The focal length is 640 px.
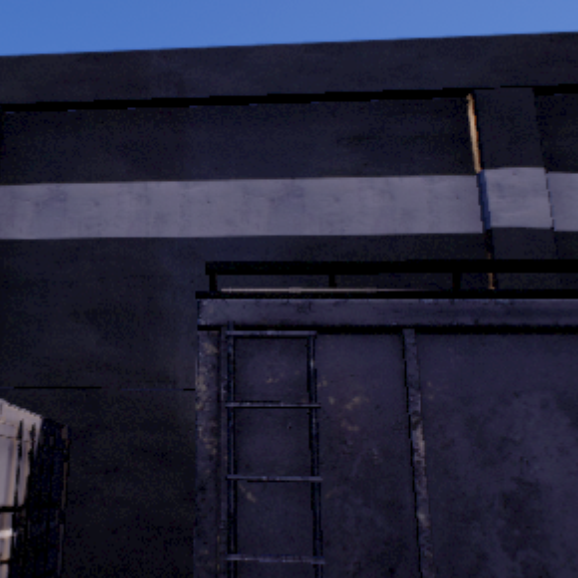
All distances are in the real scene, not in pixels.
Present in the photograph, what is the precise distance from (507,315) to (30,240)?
25.9 feet

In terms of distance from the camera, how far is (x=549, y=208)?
10.9m

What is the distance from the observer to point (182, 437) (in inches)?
374

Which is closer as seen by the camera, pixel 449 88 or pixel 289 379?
pixel 289 379

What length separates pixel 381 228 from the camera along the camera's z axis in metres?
10.8

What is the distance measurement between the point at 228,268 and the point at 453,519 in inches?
98.5

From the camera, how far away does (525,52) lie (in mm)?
11727

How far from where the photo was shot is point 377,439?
472 centimetres

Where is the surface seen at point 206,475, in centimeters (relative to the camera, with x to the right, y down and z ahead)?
(-61, 134, 450)

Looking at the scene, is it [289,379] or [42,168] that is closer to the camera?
[289,379]

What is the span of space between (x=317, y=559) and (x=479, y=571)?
1.10 m

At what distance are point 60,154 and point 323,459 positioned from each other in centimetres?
823

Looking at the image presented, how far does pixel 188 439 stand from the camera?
9.50m

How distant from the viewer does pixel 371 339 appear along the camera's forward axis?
4937 mm

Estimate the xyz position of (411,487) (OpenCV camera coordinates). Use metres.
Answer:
(0.81, 1.39, 4.64)

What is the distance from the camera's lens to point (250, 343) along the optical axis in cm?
484

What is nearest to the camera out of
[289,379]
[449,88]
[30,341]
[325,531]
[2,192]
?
[325,531]

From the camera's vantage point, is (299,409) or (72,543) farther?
(72,543)

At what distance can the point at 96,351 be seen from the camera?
9.74 metres

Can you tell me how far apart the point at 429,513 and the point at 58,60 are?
9900 millimetres

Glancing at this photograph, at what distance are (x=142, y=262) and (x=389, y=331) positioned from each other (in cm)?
621

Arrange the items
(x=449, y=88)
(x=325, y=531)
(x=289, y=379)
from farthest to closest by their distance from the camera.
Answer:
1. (x=449, y=88)
2. (x=289, y=379)
3. (x=325, y=531)

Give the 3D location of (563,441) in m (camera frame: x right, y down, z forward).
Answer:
(1.83, 1.07, 4.85)
